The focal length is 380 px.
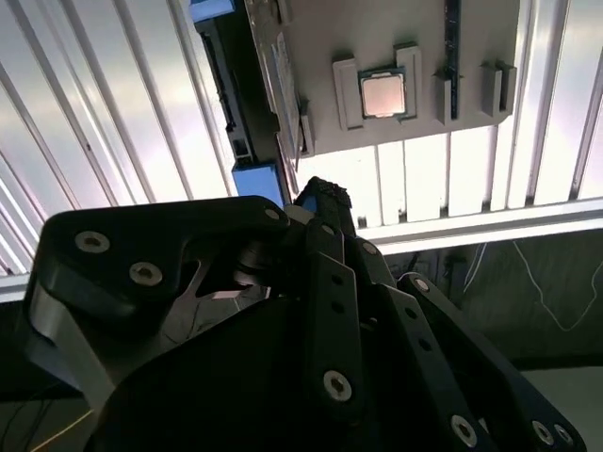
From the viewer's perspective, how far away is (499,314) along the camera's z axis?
155.2 centimetres

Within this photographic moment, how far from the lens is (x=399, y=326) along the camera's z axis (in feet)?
0.286

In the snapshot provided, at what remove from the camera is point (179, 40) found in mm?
290

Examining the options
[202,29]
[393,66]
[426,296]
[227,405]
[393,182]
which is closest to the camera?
[227,405]

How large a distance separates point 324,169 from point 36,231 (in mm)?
312

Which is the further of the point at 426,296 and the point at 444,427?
the point at 426,296

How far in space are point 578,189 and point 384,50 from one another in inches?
9.11

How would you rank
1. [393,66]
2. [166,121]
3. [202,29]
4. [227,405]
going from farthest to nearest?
[166,121] > [393,66] > [202,29] > [227,405]

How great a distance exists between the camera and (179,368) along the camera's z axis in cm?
6.3

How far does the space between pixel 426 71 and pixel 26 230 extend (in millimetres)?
420

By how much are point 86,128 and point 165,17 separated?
124mm

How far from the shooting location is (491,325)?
1587 mm

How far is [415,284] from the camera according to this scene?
0.115m

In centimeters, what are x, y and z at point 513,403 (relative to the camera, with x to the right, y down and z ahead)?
(4.7, 4.0, 8.2)

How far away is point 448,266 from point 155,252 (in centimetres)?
148.4

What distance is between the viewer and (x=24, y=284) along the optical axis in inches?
16.94

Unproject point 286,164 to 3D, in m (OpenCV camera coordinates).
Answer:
(-0.006, -0.029, 0.181)

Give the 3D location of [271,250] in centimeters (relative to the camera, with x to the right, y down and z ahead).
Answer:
(-0.8, 0.8, 11.0)

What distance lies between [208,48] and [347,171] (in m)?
0.213

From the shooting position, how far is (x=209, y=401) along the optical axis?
0.060 m

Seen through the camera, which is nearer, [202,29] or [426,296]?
[426,296]

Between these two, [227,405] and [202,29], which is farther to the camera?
[202,29]

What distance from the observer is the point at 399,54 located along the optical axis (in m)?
0.274
